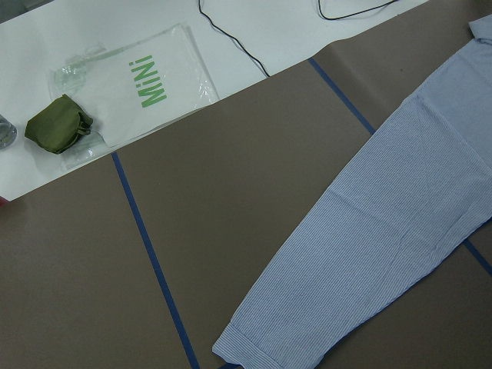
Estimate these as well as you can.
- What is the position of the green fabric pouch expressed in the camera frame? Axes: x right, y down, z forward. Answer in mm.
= -397, -134, 757
